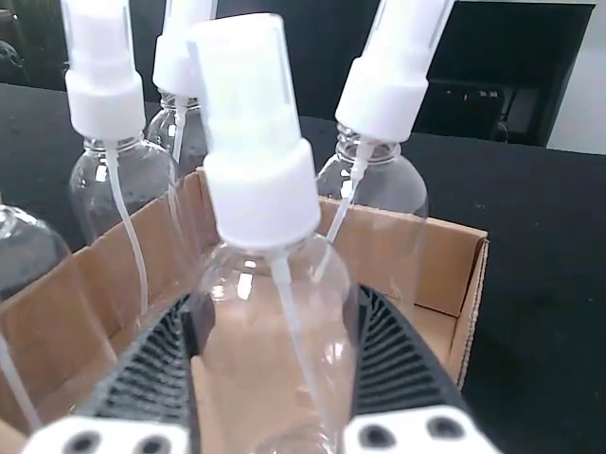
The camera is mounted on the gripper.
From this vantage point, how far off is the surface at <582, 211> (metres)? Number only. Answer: 0.26
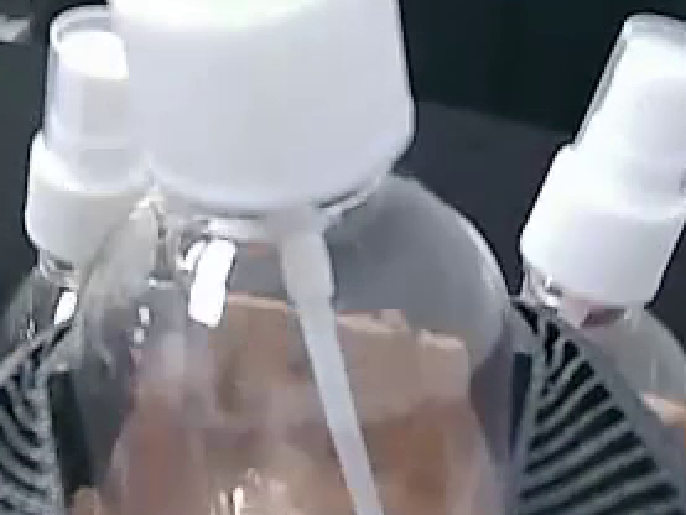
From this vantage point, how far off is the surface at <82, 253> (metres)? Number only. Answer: 0.19
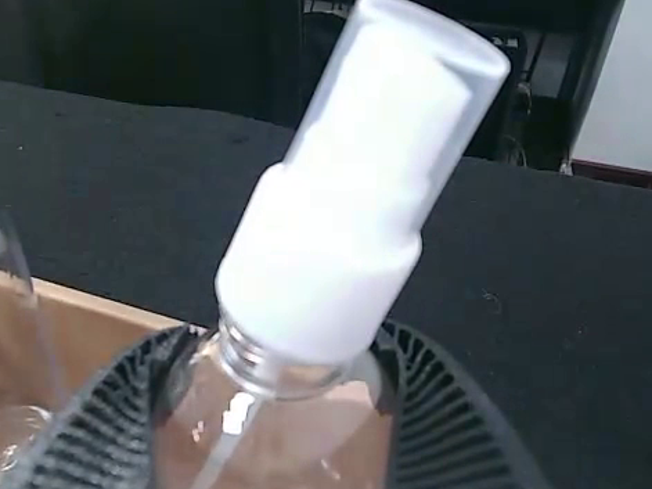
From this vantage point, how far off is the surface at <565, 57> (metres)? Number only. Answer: 1.62
